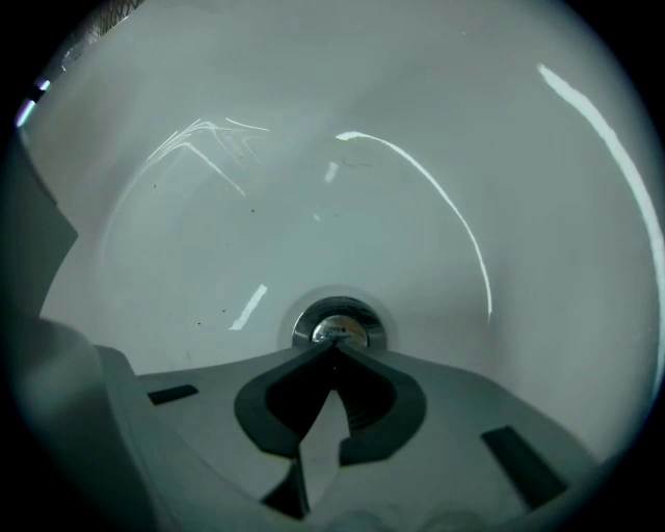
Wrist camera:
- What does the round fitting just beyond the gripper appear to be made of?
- Polished, chrome-like metal
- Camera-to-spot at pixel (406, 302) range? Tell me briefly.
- 12.0 cm or so.
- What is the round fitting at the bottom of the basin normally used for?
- It is normally used to let water drain out of the basin or to hold it in.
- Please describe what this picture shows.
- A wide-angle view looks over a gripper into a glossy, pale basin with a round, shiny drain fitting and several bright light reflections.
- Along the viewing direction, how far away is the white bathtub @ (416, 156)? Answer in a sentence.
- I'd estimate 13.4 cm.
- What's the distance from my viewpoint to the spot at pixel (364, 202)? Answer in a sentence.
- The camera is 13.7 cm from the spot at pixel (364, 202).
